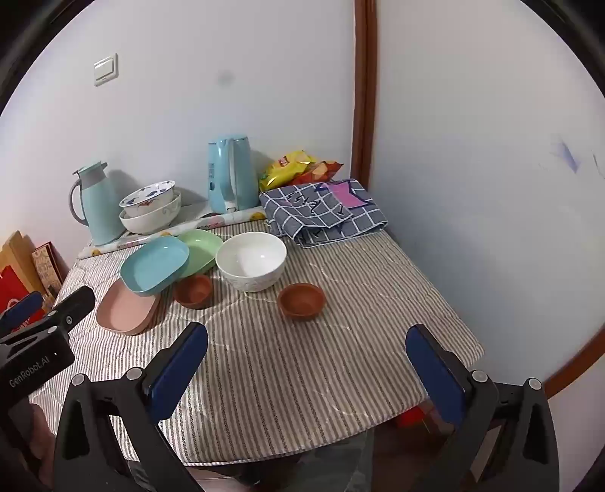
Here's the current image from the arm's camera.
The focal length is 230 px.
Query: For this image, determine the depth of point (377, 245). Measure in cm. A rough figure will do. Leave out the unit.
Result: 51
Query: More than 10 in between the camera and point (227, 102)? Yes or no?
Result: yes
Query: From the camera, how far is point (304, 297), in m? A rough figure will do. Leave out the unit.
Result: 0.38
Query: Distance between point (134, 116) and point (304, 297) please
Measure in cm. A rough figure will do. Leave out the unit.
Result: 71
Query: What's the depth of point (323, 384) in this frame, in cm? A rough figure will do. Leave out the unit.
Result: 28
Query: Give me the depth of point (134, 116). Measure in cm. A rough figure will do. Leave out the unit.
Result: 45
